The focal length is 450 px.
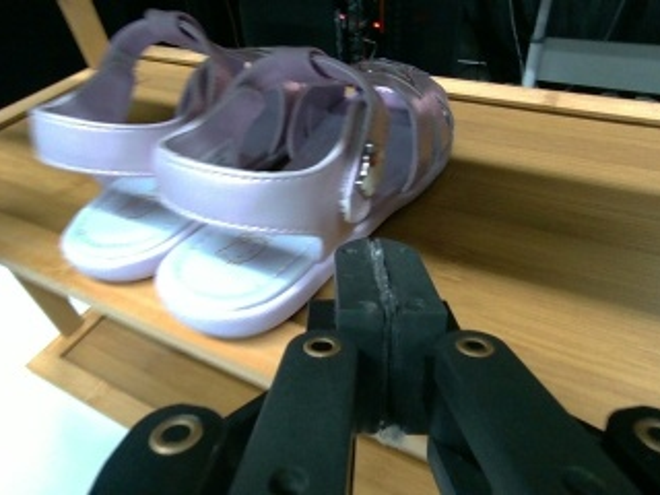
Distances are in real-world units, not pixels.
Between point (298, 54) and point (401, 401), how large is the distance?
0.12 m

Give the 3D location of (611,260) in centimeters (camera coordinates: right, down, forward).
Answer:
(10.3, 0.5, 16.2)

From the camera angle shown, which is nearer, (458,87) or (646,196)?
(646,196)

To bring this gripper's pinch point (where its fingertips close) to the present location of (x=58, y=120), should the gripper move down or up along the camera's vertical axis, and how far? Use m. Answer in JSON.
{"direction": "up", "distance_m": 0.048}

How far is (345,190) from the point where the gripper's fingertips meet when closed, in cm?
3.1

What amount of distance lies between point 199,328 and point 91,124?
77 millimetres

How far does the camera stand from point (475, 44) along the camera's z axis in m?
1.97

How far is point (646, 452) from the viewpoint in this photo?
5.2cm

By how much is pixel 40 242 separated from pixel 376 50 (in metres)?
2.02

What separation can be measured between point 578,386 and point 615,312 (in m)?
0.04

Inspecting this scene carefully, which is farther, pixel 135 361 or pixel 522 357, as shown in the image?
pixel 135 361

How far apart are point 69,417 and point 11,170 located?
0.651ft

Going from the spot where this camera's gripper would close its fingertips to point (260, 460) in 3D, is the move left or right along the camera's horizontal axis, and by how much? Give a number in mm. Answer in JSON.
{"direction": "left", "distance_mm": 17}

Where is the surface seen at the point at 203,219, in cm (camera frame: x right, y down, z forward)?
(-3.5, -0.8, 12.3)

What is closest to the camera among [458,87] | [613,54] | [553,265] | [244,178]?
[244,178]

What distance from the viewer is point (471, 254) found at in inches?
6.76

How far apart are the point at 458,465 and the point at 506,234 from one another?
12.7cm

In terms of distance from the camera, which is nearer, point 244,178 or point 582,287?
point 244,178

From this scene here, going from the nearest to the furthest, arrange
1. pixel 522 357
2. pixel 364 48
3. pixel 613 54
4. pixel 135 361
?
pixel 522 357
pixel 135 361
pixel 613 54
pixel 364 48

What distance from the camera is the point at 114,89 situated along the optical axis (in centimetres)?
18.8

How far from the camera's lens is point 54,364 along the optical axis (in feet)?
1.21

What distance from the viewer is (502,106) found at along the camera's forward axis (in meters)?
0.26

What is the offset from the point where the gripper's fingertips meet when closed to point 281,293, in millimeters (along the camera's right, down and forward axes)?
(-25, 8, 29)

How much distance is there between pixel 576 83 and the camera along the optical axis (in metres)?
1.56

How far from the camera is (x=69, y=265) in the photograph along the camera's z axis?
0.591 ft

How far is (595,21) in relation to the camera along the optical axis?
5.683 ft

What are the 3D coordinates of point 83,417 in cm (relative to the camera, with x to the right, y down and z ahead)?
(-18.8, 13.0, 34.1)
